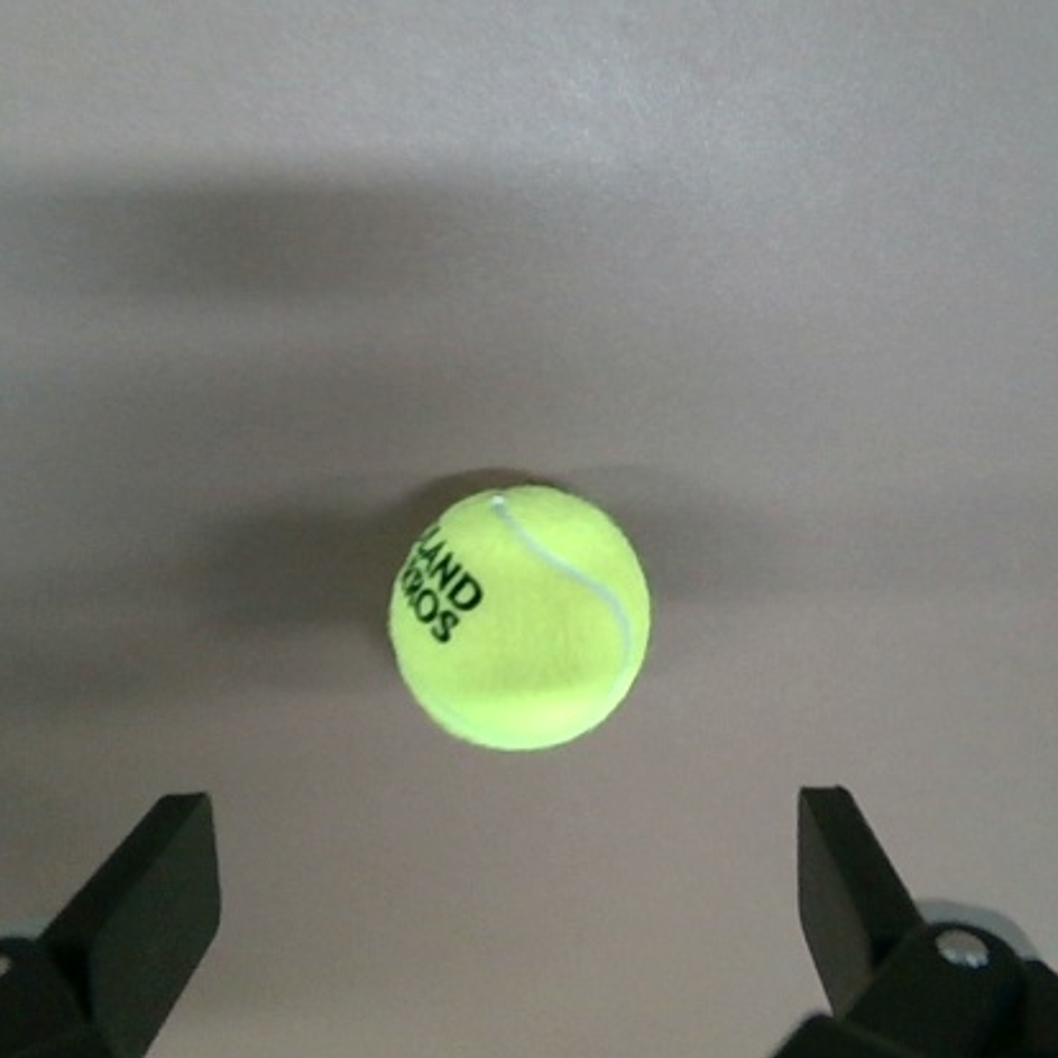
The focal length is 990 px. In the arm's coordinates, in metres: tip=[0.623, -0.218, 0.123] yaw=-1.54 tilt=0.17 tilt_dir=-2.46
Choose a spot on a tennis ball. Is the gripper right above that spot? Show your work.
Tennis ball: at (520, 599)
Where the gripper would land: (492, 632)
Gap right in the image ~ 0.007 m
Gap up in the image ~ 0.007 m
Image right, in the arm's axes = (cos(yaw), sin(yaw)) = (cos(-1.54), sin(-1.54)) = (0.031, -1.000)
Image up, in the arm's axes = (-sin(yaw), cos(yaw)) = (1.000, 0.031)
Move = gap right * image right + gap up * image up = 0.007 * (0.031, -1.000) + 0.007 * (1.000, 0.031) = (0.007, -0.007) m
Goal = tip + move = (0.623, -0.218) + (0.007, -0.007) = (0.630, -0.225) m
Distance to move = sqrt(0.007**2 + (-0.007)**2) = 0.010 m
Lined up (within 0.02 m)? 0.010 < 0.02, so yes
